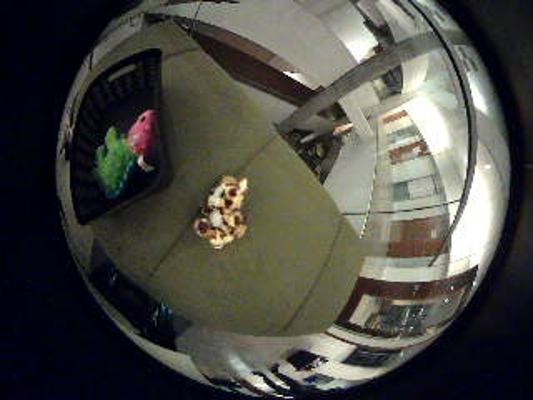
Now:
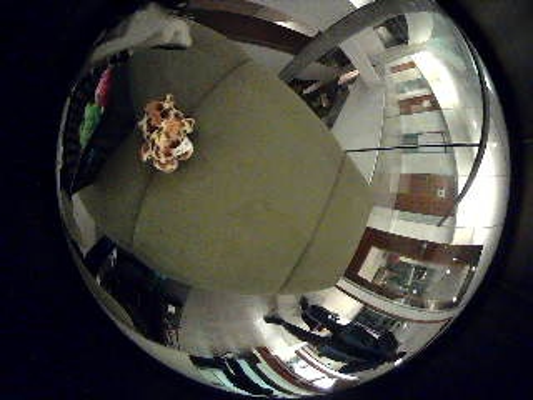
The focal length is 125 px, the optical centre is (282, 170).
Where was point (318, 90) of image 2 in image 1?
[315, 140]
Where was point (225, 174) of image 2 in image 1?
[252, 239]
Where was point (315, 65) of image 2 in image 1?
[315, 118]
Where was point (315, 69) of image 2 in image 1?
[314, 121]
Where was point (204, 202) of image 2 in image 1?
[232, 261]
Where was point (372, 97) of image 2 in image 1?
[364, 149]
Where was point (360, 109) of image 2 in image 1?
[353, 161]
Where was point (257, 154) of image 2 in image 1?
[277, 223]
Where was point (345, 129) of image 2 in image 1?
[339, 183]
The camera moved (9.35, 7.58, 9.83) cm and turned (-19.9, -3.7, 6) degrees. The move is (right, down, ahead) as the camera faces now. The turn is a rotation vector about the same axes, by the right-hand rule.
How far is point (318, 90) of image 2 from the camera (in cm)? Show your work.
In image 1: (315, 140)
Lens distortion: too large to triangulate
Depth ≈ 462.3 cm
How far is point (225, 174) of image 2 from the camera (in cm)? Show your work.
In image 1: (252, 239)
Lens distortion: too large to triangulate
Depth ≈ 30.1 cm
